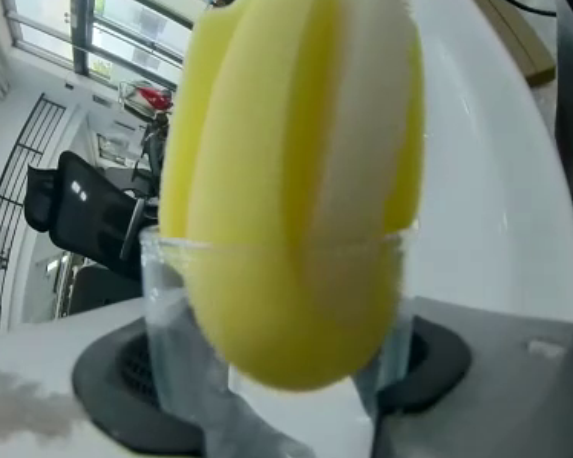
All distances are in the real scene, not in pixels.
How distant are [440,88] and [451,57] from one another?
0.041 metres

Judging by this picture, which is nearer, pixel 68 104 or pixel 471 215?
pixel 471 215

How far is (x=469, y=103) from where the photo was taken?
18.5 cm

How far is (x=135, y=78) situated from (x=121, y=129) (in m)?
1.763

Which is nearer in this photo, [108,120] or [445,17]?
[445,17]

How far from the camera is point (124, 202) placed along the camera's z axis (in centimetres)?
80.0

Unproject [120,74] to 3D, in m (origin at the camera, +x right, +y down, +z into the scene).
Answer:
(-3.168, -2.770, 3.073)

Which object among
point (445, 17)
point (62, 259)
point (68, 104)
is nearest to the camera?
point (445, 17)

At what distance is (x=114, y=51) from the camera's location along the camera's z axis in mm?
2549

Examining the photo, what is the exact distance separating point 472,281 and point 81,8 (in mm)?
4582

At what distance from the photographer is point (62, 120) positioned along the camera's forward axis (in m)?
3.401

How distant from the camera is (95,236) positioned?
0.854m

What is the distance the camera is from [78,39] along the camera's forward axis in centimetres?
211.2

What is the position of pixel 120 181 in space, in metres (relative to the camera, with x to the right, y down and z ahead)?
(-1.732, -0.423, 2.039)

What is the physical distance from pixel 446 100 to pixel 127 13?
13.364 feet

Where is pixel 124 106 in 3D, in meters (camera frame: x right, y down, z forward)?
(-3.063, -2.171, 3.330)

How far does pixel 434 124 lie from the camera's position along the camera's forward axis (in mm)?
221

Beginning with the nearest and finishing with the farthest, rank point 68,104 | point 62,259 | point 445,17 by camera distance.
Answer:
point 445,17
point 68,104
point 62,259

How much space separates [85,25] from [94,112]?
236.5cm

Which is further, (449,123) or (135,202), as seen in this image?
(135,202)

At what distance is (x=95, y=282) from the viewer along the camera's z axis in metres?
0.937

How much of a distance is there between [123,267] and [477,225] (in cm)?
122.6

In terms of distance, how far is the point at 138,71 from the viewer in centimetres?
302.6
